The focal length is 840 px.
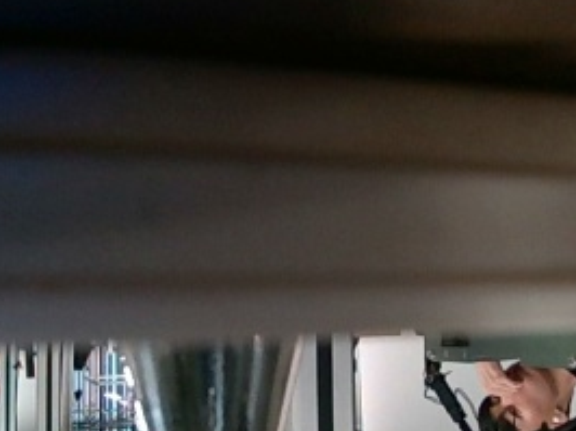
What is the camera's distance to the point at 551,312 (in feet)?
0.25

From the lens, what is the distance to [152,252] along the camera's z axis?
0.07 meters

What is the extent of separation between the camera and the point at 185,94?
0.07m

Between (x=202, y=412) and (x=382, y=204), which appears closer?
(x=382, y=204)

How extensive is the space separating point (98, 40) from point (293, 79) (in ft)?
0.06

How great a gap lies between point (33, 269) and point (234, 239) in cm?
1.6

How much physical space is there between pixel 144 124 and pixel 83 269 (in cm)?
1.3

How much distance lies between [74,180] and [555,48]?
0.142 ft

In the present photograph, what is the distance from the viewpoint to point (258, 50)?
0.07m

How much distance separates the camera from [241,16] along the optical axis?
0.07m

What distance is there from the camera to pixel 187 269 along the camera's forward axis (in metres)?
0.07

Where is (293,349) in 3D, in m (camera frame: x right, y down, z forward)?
(0.001, 0.020, 0.122)

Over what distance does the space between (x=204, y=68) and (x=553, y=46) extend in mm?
31

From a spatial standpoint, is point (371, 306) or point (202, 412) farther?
point (202, 412)

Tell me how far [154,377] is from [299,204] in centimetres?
5.7

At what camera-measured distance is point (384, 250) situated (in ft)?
0.23

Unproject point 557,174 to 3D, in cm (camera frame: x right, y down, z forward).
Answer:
(2.3, -0.4, 7.3)

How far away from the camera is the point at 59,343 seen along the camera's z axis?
0.07 metres

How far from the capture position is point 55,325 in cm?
7.0

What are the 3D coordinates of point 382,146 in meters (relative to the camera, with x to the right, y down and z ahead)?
(0.008, -0.006, 0.070)

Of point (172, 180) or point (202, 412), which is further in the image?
point (202, 412)

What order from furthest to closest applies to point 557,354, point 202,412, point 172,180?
point 557,354
point 202,412
point 172,180

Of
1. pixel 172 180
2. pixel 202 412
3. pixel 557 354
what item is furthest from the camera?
pixel 557 354
